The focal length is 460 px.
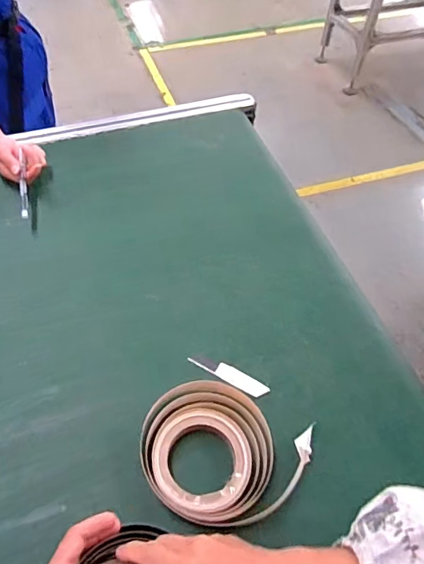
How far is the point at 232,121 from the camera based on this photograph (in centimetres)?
89.6

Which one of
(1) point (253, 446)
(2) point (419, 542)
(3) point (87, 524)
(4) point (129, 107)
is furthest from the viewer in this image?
(4) point (129, 107)

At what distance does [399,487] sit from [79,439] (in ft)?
1.153

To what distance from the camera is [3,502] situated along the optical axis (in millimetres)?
504

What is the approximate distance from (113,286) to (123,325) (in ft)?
0.228

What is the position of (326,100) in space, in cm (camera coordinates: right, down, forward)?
(63.9, -102.2, 258.6)

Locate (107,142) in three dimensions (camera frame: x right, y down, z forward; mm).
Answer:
(-200, -268, 858)

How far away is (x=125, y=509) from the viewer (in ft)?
1.679

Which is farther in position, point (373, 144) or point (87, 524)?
point (373, 144)

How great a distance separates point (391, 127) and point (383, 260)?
0.977m

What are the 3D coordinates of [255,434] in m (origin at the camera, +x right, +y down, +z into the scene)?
(0.049, 0.175, 0.544)

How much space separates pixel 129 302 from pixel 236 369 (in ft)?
0.624

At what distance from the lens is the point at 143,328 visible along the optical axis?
2.158 feet

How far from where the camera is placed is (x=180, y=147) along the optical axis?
0.834 metres

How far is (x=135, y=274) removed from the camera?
2.317 feet

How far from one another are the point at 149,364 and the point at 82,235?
10.04 inches

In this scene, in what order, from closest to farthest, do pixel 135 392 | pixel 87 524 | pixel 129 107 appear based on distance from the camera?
pixel 87 524 → pixel 135 392 → pixel 129 107

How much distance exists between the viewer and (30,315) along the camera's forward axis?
2.134ft

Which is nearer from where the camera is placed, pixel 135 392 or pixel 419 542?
pixel 419 542

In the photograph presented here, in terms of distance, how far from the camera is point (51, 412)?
0.574 meters

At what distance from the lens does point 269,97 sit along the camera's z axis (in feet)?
8.297

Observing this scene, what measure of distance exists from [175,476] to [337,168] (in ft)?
7.632
